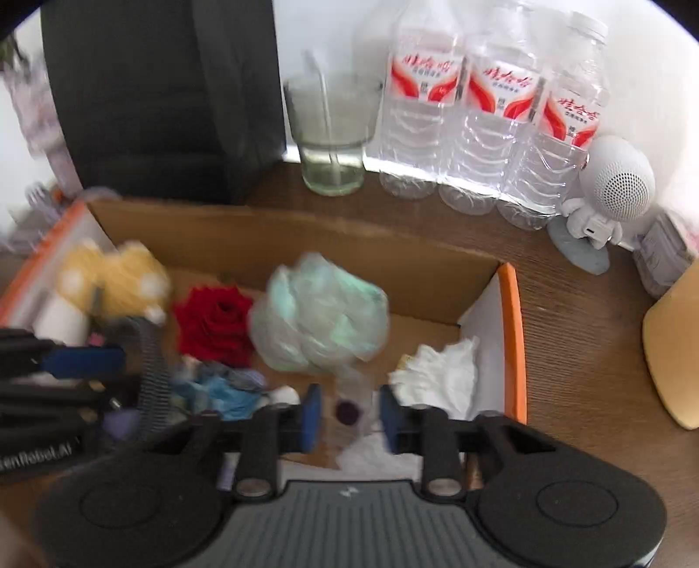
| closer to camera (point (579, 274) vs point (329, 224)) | Point (329, 224) |
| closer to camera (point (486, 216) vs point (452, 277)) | Point (452, 277) |
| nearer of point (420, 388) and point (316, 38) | Point (420, 388) |
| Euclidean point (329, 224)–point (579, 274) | 10 inches |
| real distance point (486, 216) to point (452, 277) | 6 inches |
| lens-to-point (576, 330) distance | 9 inches |
